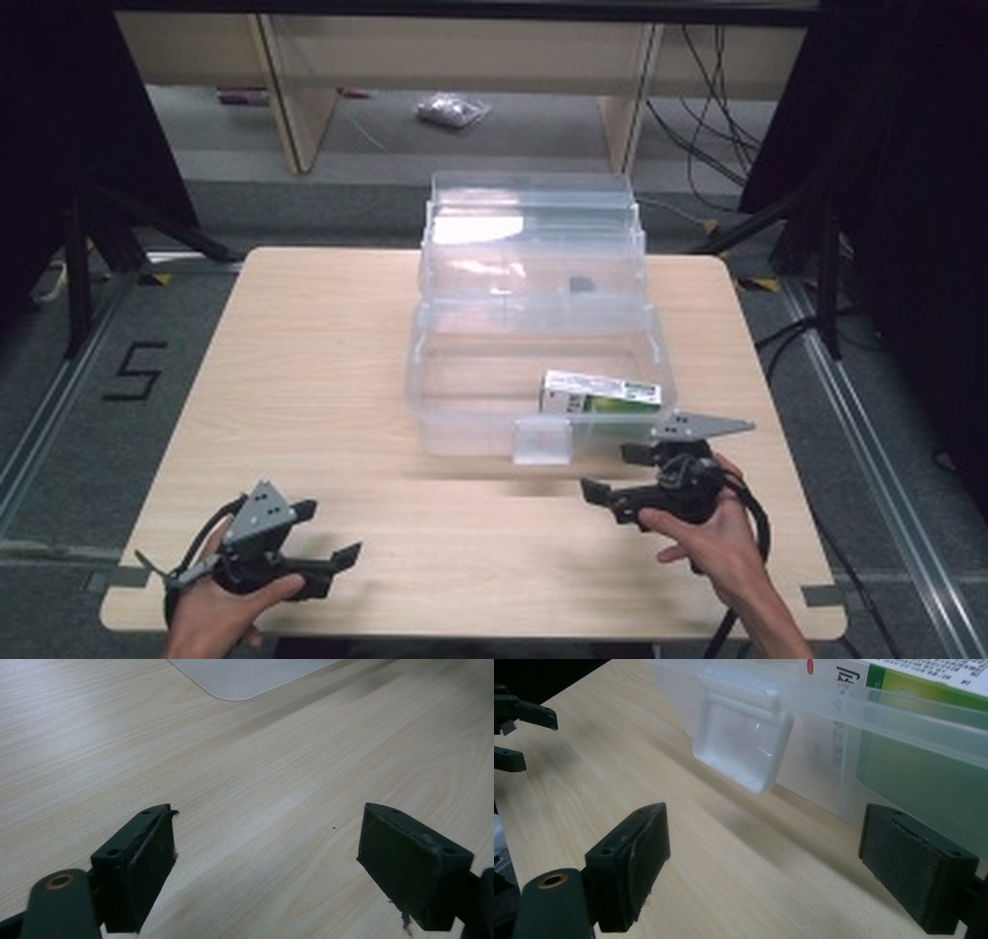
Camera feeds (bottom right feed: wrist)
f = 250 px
(1) Compare the depth of the carton at (925,679) and the latch at (745,747); which is closer to the camera?
Solution: The carton.
(2) depth from camera for the spot at (864,870)
Solution: Roughly 0.160m.
(3) How far is the spot at (825,696) from me, looking through this camera?
Solution: Roughly 0.108m.
